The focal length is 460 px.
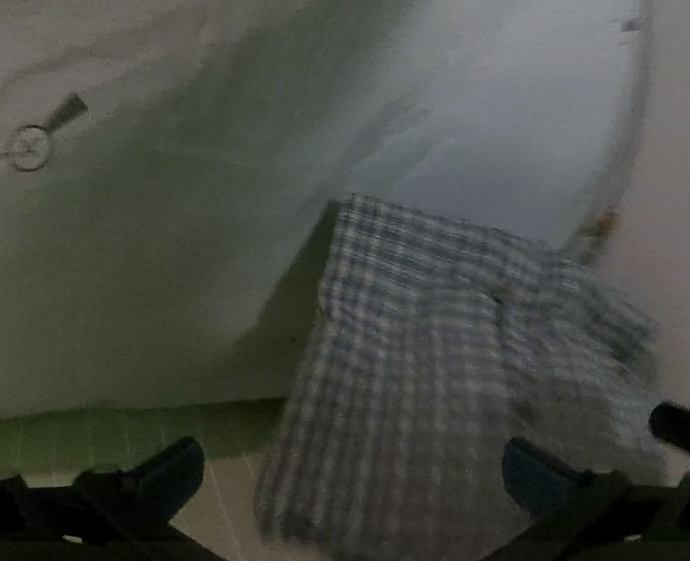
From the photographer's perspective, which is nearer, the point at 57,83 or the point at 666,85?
the point at 57,83

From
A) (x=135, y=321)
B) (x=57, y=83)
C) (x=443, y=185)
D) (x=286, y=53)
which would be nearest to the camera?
(x=57, y=83)

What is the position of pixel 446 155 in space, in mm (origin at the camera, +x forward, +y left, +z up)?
(336, -75, 95)

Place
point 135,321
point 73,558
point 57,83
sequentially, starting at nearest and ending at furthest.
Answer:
point 73,558
point 57,83
point 135,321

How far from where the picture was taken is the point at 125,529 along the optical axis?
0.216 feet

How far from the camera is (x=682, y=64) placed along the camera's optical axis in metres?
0.32

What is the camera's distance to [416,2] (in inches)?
10.59

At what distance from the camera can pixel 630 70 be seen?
345mm

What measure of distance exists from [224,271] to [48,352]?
0.14m

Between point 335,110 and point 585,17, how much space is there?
0.788 feet

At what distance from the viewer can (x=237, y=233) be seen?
0.992 feet

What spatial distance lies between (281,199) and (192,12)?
137mm

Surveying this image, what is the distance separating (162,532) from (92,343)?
0.27 metres

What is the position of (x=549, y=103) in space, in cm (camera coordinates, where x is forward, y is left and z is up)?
(34.0, -16.6, 15.0)

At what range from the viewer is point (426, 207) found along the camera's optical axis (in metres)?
0.35

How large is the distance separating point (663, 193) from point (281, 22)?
354mm

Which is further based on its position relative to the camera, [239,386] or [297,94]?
[239,386]

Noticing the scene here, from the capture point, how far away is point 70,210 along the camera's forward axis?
0.24 m

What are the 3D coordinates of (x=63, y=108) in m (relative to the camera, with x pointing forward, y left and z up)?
(0.207, 0.152, 0.097)

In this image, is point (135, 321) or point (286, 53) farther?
point (135, 321)

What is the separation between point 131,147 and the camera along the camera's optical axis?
9.38 inches

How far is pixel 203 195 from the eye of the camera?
278 mm

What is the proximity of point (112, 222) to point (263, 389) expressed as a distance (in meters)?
0.23
